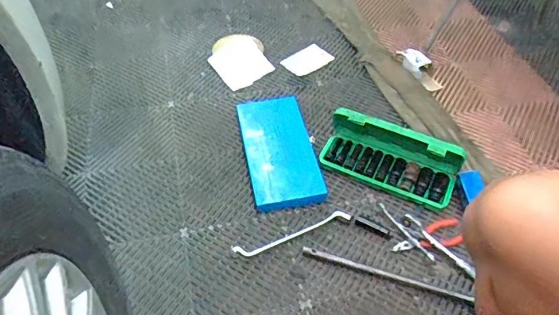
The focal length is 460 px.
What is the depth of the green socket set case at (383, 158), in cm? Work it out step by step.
Edges: (328, 138), (456, 182)
Physical size parallel to the image plane ≈ 29.1 cm
Apparent size = √((456 − 328)² + (182 − 138)²) = 135 px
Depth = focal length × physical size ÷ apparent size = 460 × 29.1 ÷ 135 = 99.2 cm
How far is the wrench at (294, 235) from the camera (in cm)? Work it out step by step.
Edges: (234, 253), (349, 214)
Physical size parallel to the image plane ≈ 24.2 cm
Apparent size = √((349 − 234)² + (253 − 214)²) = 121 px
Depth = focal length × physical size ÷ apparent size = 460 × 24.2 ÷ 121 = 92.0 cm
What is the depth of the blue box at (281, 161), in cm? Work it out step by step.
Edges: (271, 99), (293, 207)
Physical size parallel to the image plane ≈ 25.6 cm
Apparent size = √((293 − 271)² + (207 − 99)²) = 110 px
Depth = focal length × physical size ÷ apparent size = 460 × 25.6 ÷ 110 = 107.1 cm
